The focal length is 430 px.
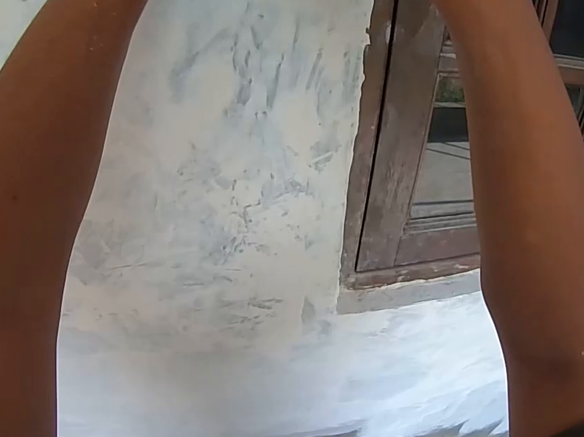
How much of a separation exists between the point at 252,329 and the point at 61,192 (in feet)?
1.226

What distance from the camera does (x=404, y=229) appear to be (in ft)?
1.657

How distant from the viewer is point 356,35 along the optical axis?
1.016ft

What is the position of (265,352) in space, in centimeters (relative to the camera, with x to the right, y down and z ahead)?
(-3.7, 18.3, 56.1)

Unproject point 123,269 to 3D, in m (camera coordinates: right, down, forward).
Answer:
(-0.179, 0.056, 0.428)

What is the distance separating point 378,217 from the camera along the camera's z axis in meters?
0.484

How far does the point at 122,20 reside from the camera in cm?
19.1

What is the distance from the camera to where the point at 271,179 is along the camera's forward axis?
386mm

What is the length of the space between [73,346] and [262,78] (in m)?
0.431

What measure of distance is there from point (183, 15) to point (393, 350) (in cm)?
55.1

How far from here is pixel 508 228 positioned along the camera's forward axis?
7.79 inches

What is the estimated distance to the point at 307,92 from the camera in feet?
1.106

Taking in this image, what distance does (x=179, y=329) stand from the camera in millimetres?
505

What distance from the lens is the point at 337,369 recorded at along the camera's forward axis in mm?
633

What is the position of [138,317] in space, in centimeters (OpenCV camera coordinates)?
(-18.3, 12.2, 48.1)

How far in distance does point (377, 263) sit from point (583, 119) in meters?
0.338
